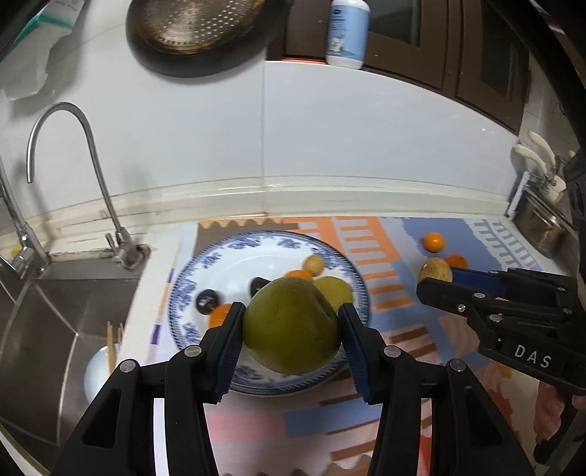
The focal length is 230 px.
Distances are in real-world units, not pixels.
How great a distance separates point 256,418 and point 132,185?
1.252 ft

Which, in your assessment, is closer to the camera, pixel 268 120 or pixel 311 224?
pixel 268 120

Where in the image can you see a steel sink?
(50, 332)

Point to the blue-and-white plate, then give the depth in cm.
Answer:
(204, 264), 27.2 cm

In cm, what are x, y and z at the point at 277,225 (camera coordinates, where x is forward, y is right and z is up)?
(35.0, -2.3, 1.9)

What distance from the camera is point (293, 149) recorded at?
1.106 feet

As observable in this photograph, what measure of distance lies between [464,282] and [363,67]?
0.382m

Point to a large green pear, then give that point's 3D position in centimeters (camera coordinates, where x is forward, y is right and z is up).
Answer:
[291,326], at (8.9, 0.0, -3.6)

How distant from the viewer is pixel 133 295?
0.247 metres

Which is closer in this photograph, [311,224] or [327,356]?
[327,356]

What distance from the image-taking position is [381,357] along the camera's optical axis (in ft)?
0.240

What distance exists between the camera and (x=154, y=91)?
0.776ft

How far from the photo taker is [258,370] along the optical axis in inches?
6.92

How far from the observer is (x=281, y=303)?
3.73 inches

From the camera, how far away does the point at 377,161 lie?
36.9cm

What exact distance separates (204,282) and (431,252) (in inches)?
13.30

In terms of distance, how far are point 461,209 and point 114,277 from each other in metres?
0.710

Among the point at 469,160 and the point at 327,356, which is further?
the point at 469,160

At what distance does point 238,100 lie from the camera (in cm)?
27.6

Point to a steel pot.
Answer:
(539, 223)

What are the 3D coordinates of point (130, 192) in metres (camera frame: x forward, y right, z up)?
(0.323, -0.280, 0.083)
